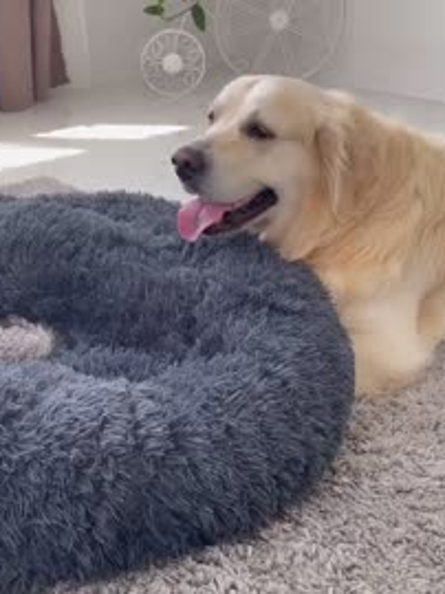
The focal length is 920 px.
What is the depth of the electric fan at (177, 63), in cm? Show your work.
Opposite edges: (178, 19), (178, 97)
Physical size: about 31.5 cm
Size in pixels = 97 - 19 = 78 px
Distance = focal length * physical size / size in pixels = 920 * 31.5 / 78 = 371.5 cm
